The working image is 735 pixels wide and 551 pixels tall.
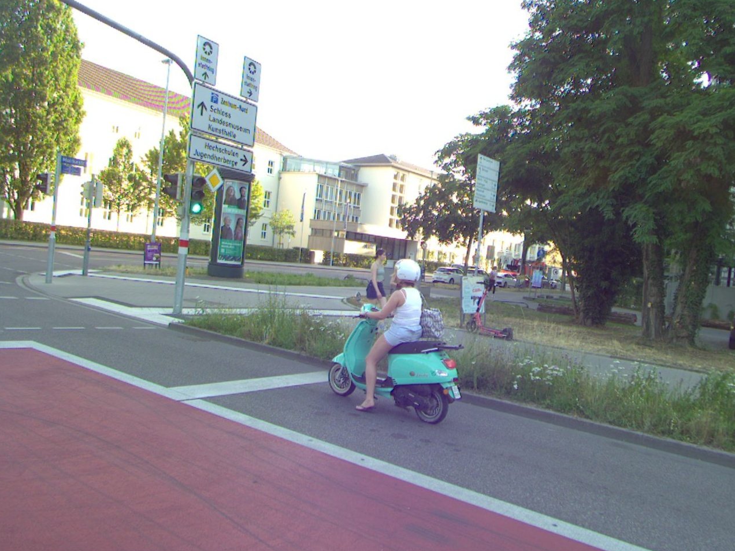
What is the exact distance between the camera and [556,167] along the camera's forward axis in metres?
17.5

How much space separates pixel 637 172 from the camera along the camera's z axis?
43.8 feet

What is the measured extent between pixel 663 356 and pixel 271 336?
8.18 meters

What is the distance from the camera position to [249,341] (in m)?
9.98

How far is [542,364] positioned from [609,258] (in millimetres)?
13482

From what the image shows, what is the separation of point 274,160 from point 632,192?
6441cm

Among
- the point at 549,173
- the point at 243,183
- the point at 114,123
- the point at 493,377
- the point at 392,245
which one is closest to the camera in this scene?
the point at 493,377

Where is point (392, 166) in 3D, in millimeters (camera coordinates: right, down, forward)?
(3361, -14334, 77159)

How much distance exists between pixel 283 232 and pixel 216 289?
4274 cm

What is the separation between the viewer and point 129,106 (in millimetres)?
57250

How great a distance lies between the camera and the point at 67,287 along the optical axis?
1621 cm

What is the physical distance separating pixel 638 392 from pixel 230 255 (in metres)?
19.6

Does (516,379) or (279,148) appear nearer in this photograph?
(516,379)

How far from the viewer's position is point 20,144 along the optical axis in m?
37.6

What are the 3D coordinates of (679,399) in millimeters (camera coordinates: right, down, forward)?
(3944, 1511, 7080)

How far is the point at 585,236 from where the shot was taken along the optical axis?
19.9 metres

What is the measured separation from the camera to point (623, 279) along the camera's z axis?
762 inches

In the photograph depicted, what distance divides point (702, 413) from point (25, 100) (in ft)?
138

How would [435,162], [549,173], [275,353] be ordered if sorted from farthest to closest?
[435,162] → [549,173] → [275,353]

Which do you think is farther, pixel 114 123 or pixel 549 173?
pixel 114 123

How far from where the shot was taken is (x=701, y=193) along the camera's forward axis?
14203 millimetres

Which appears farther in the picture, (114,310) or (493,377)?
(114,310)

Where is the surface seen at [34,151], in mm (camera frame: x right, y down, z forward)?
(-22560, -8132, 39505)
